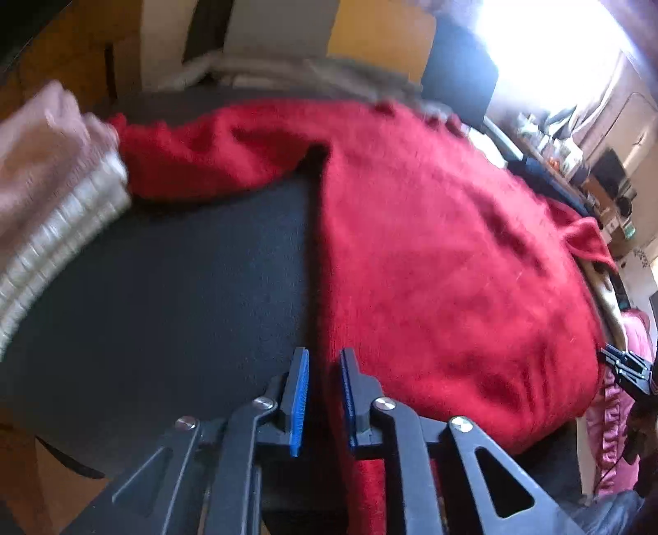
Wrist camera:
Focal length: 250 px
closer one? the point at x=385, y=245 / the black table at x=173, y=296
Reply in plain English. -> That would be the black table at x=173, y=296.
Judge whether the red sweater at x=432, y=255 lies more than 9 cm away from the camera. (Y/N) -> Y
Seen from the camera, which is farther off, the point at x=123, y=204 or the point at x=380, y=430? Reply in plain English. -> The point at x=123, y=204 is further away.
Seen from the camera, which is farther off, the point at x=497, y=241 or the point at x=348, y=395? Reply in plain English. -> The point at x=497, y=241 is farther.
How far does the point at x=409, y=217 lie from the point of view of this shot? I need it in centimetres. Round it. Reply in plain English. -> The depth is 21 cm.
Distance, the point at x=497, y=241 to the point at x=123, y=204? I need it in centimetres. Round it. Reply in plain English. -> Approximately 36 cm.
